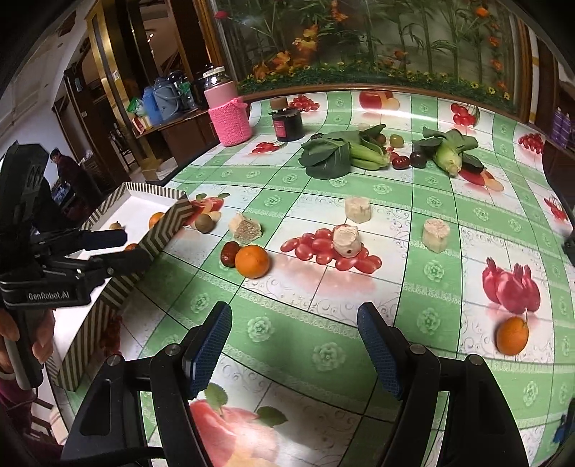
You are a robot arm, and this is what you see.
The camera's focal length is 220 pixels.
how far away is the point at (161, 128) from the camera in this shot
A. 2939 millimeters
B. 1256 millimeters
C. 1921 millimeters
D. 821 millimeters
B
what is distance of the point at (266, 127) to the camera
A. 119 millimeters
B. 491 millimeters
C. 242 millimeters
B
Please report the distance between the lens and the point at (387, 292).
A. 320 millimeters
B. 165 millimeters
B
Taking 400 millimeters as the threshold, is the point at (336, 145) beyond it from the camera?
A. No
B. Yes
A
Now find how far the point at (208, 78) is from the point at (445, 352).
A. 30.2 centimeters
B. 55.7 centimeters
B
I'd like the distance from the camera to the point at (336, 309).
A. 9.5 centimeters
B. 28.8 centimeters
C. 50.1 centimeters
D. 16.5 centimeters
D
